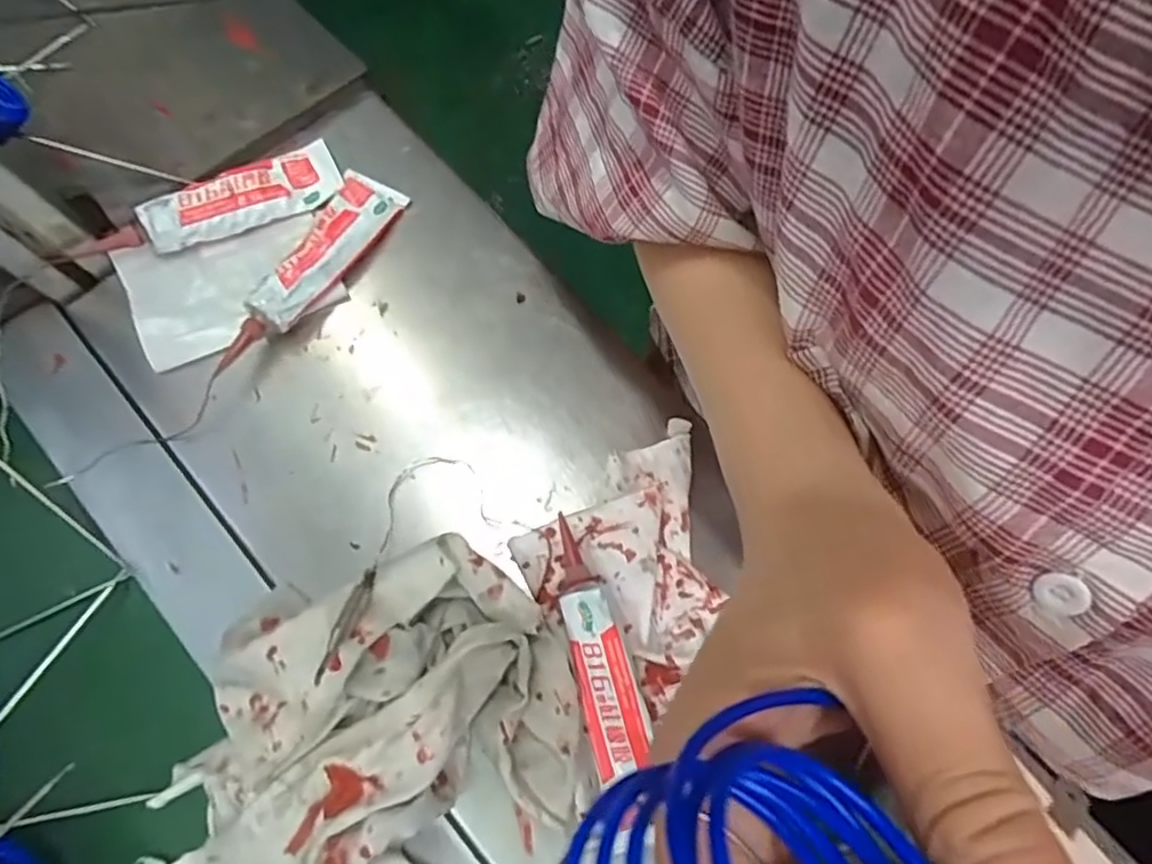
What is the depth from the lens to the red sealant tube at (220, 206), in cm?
37.9
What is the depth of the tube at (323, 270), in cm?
37.3
